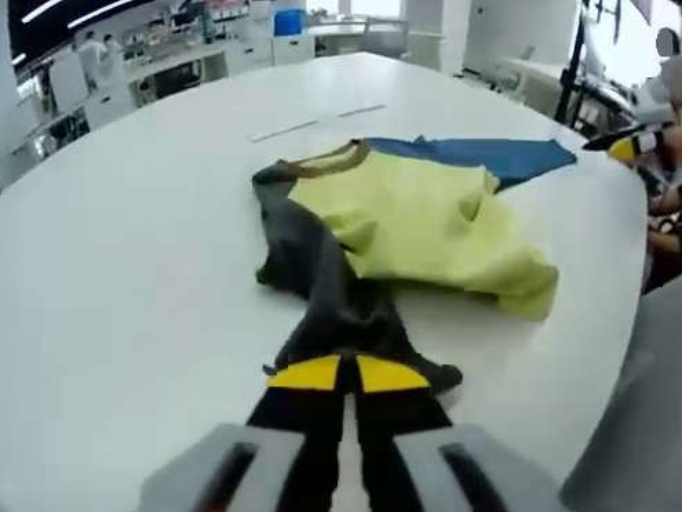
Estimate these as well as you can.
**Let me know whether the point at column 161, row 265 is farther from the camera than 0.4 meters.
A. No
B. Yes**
A. No

